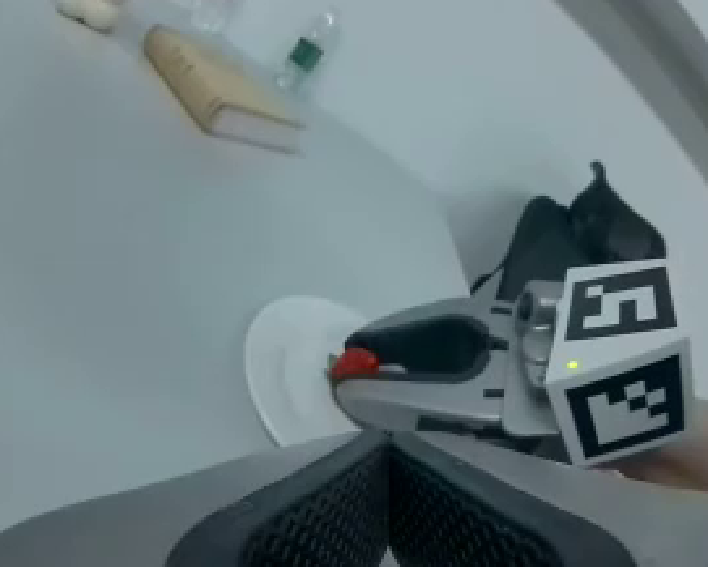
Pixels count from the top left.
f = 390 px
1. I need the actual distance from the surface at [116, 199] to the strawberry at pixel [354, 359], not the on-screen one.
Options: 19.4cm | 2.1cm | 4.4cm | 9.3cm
19.4cm
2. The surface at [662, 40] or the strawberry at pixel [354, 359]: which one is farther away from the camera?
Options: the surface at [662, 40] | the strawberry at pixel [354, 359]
the surface at [662, 40]
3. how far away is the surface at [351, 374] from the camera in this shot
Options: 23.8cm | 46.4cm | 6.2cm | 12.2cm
23.8cm
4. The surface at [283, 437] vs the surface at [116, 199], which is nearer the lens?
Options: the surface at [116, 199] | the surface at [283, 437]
the surface at [283, 437]
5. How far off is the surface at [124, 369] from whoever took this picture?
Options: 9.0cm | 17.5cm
17.5cm
